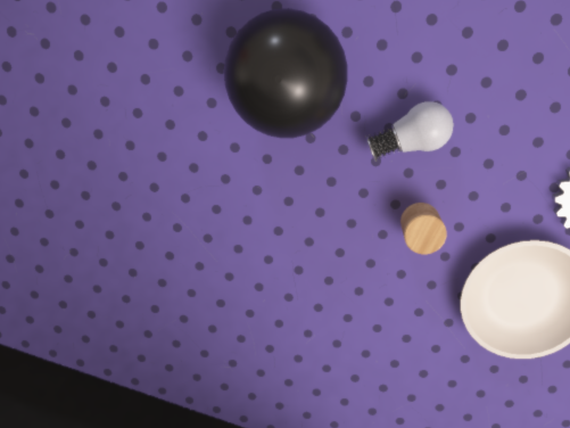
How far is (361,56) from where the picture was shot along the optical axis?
338 millimetres

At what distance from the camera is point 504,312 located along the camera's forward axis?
1.208 feet

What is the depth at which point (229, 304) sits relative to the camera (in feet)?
1.29

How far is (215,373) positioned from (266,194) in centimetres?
14.1

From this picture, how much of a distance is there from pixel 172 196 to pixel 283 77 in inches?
5.17

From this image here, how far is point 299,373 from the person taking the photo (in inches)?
15.87

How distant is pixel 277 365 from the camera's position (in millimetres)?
403

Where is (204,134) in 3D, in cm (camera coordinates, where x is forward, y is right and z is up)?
(36.1, -5.0, 4.9)

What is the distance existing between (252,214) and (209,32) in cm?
11.3

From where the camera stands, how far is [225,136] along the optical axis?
14.18 inches

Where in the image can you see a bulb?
(414, 131)

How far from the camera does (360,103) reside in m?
0.34

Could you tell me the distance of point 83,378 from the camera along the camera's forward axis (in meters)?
0.54

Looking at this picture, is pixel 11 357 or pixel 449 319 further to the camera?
pixel 11 357

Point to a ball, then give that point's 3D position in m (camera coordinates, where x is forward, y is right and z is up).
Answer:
(286, 73), at (0.280, 0.001, 0.068)

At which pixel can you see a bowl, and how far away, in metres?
(528, 299), 0.364 metres

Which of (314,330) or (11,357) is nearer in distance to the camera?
(314,330)

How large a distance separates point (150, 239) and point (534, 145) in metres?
0.25

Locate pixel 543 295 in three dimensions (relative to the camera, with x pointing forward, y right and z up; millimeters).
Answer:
(362, 166, -52)

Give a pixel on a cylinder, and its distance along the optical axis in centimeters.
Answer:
[422, 228], 33.4 centimeters
